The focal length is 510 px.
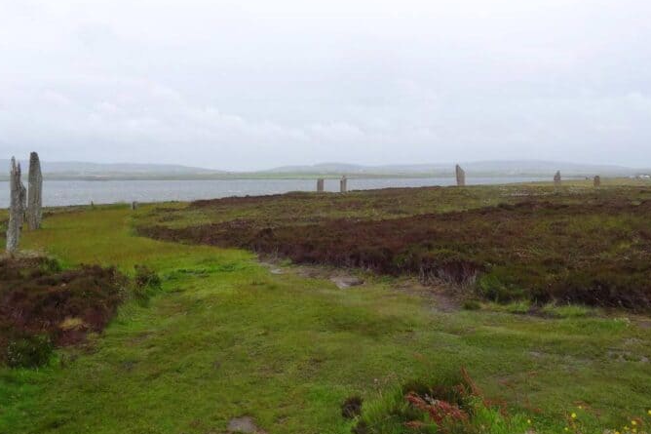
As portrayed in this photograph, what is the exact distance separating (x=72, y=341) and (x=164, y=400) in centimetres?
347

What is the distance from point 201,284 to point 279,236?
687 centimetres

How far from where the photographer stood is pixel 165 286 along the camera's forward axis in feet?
47.6

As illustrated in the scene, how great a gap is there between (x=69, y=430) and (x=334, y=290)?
7.56 meters

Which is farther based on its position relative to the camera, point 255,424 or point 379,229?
point 379,229

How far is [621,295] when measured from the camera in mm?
10432

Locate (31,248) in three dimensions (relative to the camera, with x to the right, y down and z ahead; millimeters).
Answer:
(-11665, 1244, 20940)

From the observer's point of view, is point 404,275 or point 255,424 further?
point 404,275

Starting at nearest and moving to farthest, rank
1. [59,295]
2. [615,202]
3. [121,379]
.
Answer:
[121,379] < [59,295] < [615,202]

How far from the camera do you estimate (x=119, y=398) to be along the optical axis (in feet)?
23.6

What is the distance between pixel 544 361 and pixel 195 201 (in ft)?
144

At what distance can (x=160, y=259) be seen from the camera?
18.3 meters

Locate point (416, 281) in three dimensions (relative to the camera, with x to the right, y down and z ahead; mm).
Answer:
(2481, 1751, 13787)

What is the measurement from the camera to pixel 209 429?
241 inches

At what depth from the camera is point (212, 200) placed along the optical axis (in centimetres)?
4669

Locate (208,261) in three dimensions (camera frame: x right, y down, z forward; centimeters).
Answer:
(-400, 154, 1769)

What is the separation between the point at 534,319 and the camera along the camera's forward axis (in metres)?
9.96

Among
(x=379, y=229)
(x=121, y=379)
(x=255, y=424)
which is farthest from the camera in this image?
(x=379, y=229)

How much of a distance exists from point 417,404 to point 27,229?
30081 mm

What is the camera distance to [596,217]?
828 inches

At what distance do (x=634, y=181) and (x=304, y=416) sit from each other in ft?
227

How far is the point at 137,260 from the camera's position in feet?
59.2

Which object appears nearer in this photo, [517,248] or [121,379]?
[121,379]
